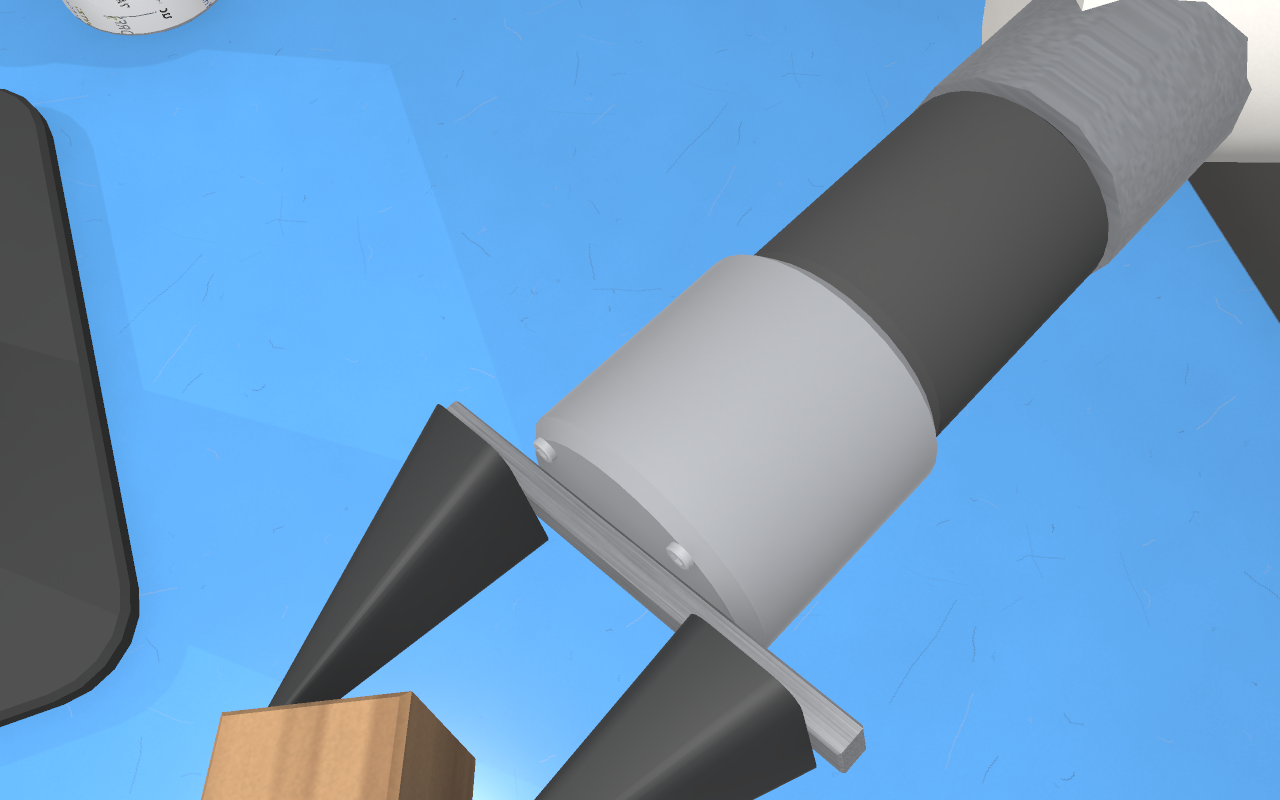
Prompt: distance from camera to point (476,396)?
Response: 0.337 meters

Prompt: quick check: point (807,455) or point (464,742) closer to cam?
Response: point (807,455)

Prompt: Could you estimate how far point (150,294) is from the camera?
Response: 0.351 meters

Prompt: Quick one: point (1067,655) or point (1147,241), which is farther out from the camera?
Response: point (1147,241)

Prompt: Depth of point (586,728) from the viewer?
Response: 0.298 meters

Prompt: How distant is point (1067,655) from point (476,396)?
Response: 0.192 meters

